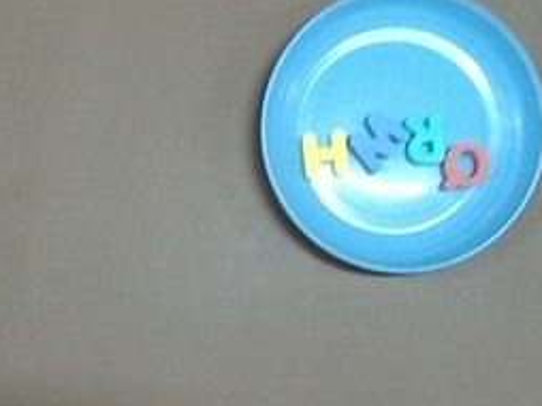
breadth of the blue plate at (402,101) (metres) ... 0.20
